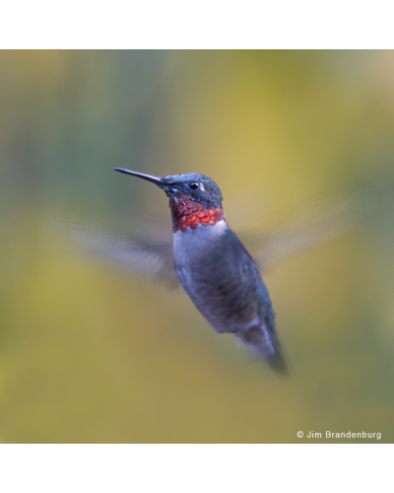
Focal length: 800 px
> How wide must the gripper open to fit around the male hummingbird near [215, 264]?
Approximately 2.0 centimetres.
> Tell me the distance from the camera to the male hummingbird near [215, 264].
It's about 22.3 centimetres away.
